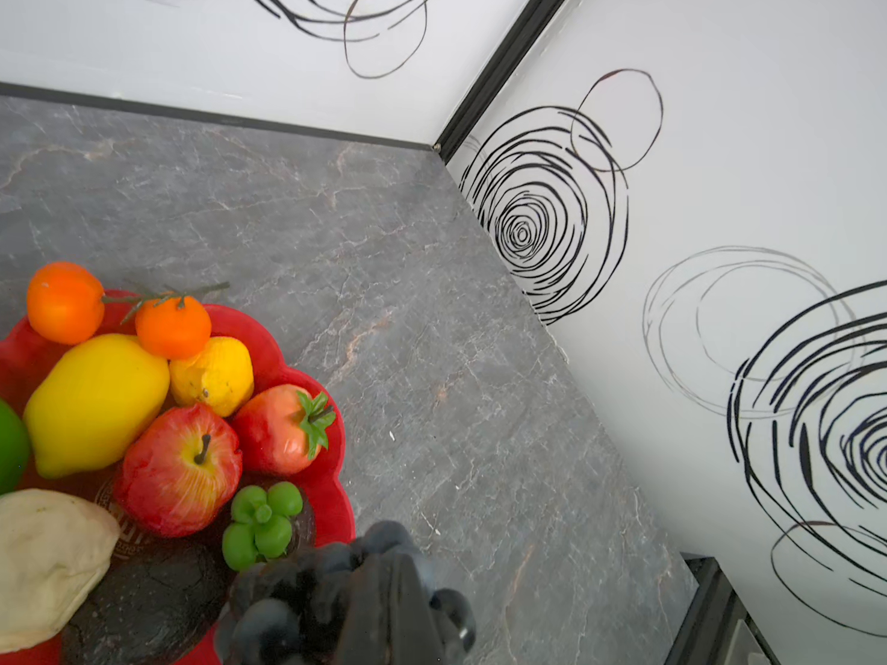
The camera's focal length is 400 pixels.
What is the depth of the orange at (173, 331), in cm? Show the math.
Real size ~ 3.6 cm
Edge pixels: (171, 298), (176, 358)
Size in the image = sqrt((176 - 171)**2 + (358 - 298)**2) = 60 px
Depth = focal length * real size / size in the image = 400 * 3.6 / 60 = 24.0 cm
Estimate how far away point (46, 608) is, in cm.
17.9
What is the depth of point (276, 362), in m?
0.31
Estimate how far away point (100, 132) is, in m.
0.38
